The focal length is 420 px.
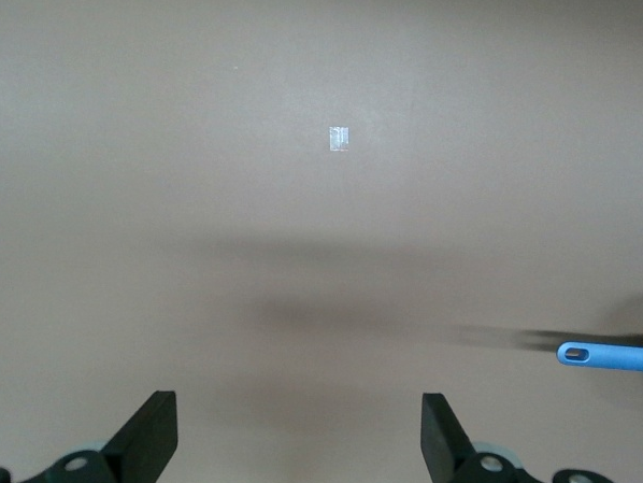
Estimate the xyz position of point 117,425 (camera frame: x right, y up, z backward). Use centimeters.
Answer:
(-31.2, -28.2, -63.6)

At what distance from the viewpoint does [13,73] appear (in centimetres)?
54.2

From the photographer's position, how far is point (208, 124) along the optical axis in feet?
1.787

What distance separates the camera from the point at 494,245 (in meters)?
0.559

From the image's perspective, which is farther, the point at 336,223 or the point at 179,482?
the point at 179,482

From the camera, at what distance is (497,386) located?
59.8 cm

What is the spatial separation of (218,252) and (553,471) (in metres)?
0.594

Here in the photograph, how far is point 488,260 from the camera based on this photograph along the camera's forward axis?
0.564m

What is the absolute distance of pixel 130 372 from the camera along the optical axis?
2.029 feet

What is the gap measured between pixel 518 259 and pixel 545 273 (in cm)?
4.3

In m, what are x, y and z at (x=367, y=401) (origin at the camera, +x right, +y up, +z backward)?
(0.067, -0.236, -0.611)

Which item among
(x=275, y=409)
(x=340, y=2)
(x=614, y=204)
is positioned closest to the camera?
(x=340, y=2)

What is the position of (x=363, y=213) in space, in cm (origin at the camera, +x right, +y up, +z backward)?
(5.7, 3.7, -55.9)

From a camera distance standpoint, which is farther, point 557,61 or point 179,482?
point 179,482

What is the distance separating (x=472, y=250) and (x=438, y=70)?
238 millimetres

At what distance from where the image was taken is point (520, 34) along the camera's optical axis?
0.508m

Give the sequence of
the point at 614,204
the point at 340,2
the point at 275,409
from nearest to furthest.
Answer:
the point at 340,2
the point at 614,204
the point at 275,409

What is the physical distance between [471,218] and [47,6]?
1.985ft

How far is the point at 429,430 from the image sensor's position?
0.139 meters

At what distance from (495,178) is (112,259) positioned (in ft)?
1.753

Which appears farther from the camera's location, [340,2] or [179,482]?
[179,482]

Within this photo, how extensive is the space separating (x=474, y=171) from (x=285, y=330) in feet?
1.108

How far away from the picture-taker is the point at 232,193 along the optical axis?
0.560 m
